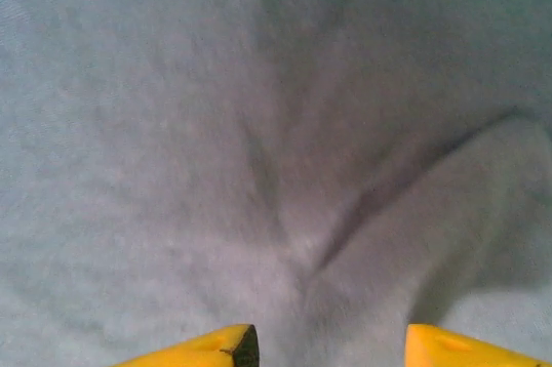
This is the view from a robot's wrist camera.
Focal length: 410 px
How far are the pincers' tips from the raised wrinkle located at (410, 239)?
Approximately 0.03m.
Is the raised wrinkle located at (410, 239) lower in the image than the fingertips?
No.
